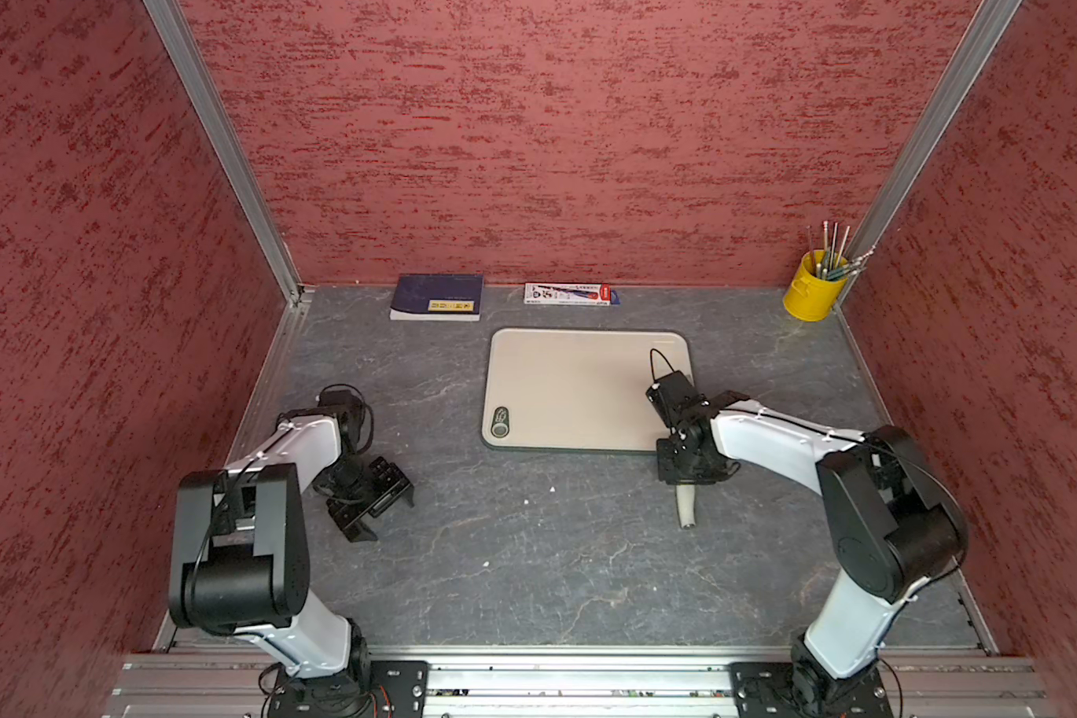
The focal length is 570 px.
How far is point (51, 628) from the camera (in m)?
0.657
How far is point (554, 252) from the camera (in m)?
1.196
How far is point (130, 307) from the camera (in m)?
0.777
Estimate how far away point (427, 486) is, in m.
0.947
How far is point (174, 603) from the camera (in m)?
0.452
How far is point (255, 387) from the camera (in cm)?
112.7
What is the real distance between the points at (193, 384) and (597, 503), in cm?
68.3
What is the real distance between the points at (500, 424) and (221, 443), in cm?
49.3
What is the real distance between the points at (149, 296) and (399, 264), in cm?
49.6
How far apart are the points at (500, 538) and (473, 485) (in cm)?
10.1
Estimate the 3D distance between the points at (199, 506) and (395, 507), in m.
0.469
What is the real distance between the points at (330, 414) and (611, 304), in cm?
67.8
